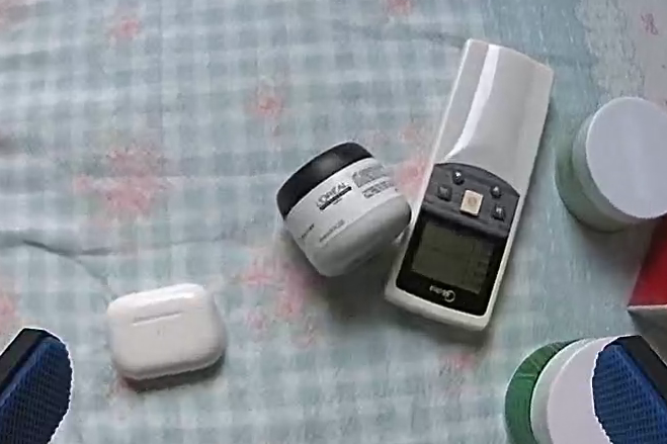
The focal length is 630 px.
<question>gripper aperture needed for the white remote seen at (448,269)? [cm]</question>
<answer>5.6</answer>
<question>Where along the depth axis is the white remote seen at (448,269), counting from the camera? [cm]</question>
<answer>31.1</answer>
